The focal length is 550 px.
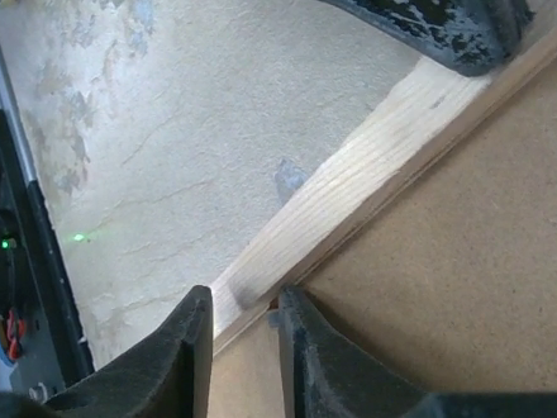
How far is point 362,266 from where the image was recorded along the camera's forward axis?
13.7cm

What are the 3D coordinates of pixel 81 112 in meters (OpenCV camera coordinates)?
(-0.099, -0.048, 0.273)

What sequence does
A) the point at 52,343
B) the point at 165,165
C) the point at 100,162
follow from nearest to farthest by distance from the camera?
1. the point at 165,165
2. the point at 100,162
3. the point at 52,343

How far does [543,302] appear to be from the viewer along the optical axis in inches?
4.17

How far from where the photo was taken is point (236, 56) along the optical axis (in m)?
0.18

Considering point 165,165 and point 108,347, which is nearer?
point 165,165

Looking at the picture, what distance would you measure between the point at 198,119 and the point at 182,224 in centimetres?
4.0

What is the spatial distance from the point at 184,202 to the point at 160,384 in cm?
13.5

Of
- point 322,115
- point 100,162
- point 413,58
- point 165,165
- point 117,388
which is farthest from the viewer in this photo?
point 100,162

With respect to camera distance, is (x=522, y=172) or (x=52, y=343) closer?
(x=522, y=172)

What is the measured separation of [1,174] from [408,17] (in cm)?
31.6

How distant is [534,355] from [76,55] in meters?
0.25

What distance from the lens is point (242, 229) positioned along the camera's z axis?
18.3cm

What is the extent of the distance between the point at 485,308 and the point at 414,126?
0.133ft

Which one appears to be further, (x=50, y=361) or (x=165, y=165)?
(x=50, y=361)

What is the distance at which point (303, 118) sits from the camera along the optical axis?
16.0 cm

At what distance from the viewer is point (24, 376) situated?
1.095 ft

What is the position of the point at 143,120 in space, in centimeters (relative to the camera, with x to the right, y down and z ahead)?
(-5.6, -3.6, 22.7)

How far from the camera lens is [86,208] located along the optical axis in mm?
276

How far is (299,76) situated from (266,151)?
0.082 ft

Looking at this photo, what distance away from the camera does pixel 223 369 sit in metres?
0.19

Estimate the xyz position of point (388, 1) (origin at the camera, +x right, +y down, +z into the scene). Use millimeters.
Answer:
(17, -31, 86)

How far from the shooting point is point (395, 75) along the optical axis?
137mm
